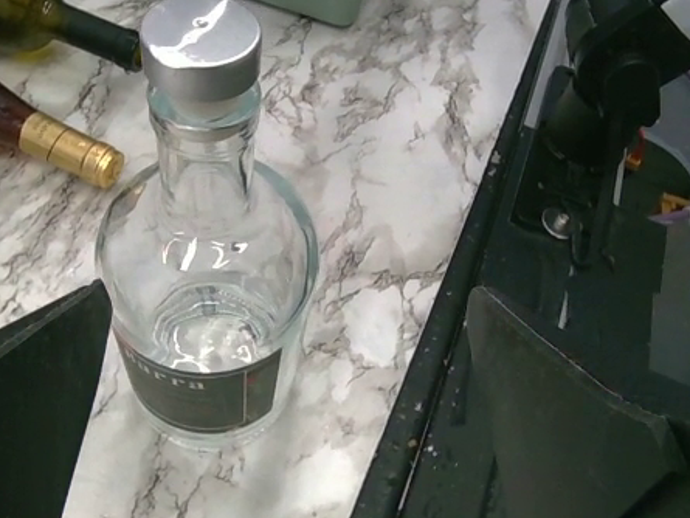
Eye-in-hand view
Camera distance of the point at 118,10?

521mm.

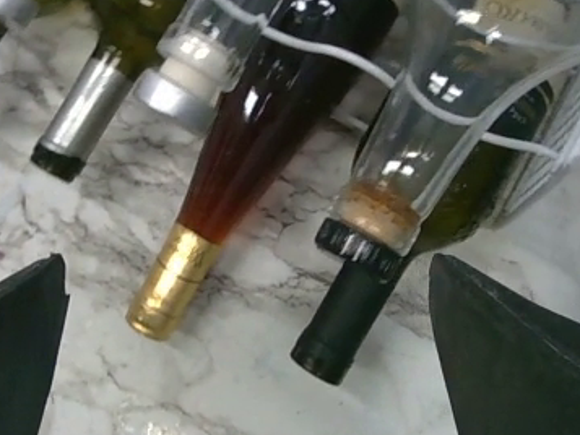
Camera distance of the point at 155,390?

372mm.

